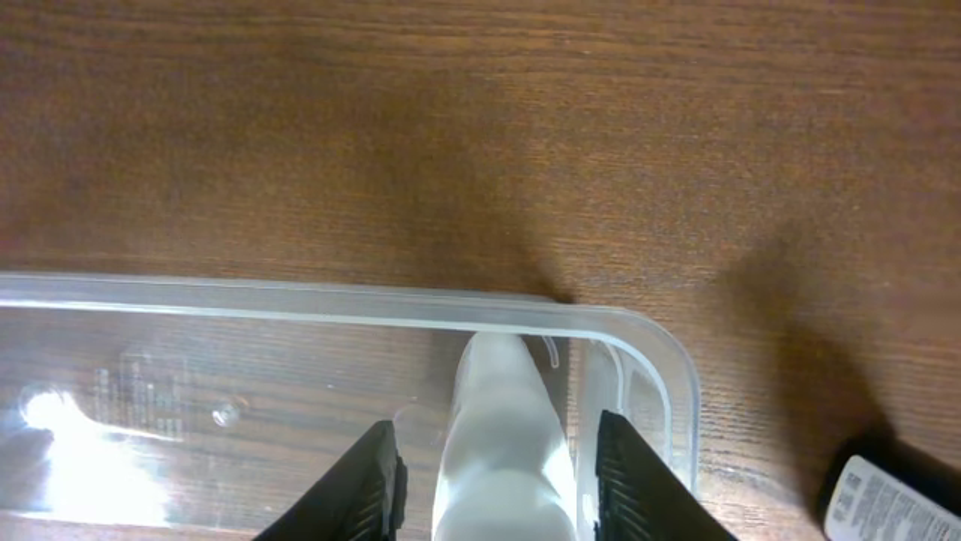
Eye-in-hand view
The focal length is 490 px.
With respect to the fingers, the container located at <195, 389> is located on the left.
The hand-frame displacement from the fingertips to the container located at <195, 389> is 0.124m to the left, 0.066m down and 0.100m forward.
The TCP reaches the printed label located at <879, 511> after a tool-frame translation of 0.143m to the right, 0.079m down and 0.050m forward.
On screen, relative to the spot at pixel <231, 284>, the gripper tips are lower.
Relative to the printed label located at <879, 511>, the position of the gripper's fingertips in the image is higher.
